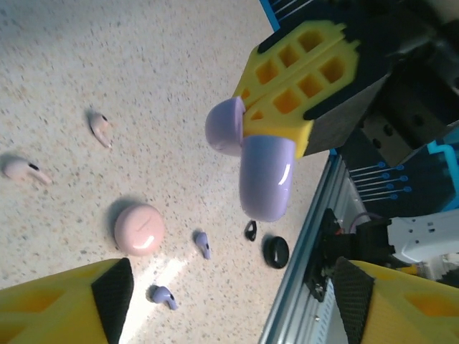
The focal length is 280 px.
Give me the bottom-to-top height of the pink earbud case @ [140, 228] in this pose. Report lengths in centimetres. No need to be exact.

Approx. 2 cm.

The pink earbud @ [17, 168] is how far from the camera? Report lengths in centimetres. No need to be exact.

Approx. 20 cm.

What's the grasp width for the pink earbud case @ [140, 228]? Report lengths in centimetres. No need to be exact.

Approx. 5 cm.

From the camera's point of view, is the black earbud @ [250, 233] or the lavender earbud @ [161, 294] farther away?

The black earbud.

